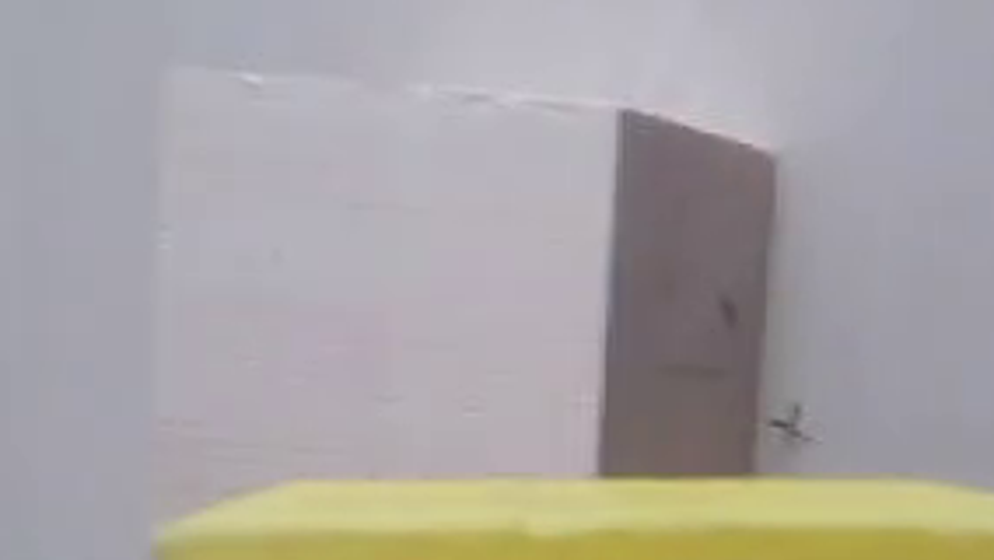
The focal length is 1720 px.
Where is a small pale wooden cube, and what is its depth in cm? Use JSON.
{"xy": [411, 281], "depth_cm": 26.3}
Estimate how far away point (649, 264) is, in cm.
26.8
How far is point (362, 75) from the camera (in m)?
0.35
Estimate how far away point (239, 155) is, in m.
0.27
